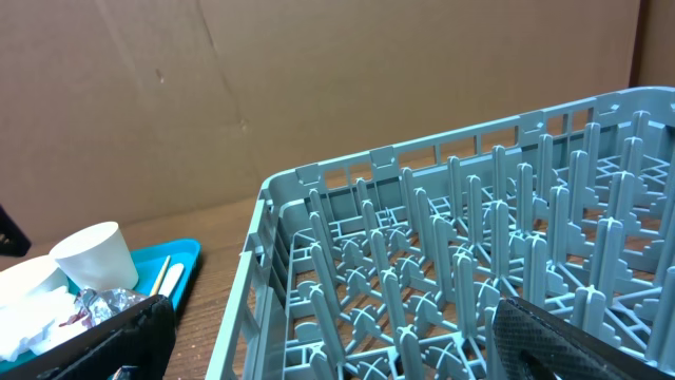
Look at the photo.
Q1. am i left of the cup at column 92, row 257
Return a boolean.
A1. false

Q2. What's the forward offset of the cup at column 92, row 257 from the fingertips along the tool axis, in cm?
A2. The cup at column 92, row 257: 25.0 cm.

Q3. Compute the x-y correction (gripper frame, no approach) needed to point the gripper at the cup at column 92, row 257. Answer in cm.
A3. Go 28.1 cm to the left and 16.3 cm down.

